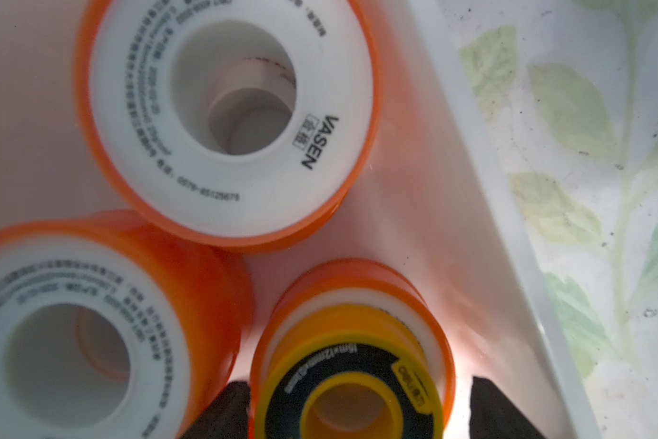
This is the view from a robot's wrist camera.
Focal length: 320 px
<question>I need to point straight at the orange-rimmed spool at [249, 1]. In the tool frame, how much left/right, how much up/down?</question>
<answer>2.4 cm to the left and 9.3 cm up</answer>
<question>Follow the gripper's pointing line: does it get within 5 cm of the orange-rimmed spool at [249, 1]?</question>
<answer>no</answer>
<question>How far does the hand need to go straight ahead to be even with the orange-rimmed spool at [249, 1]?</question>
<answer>2.0 cm</answer>
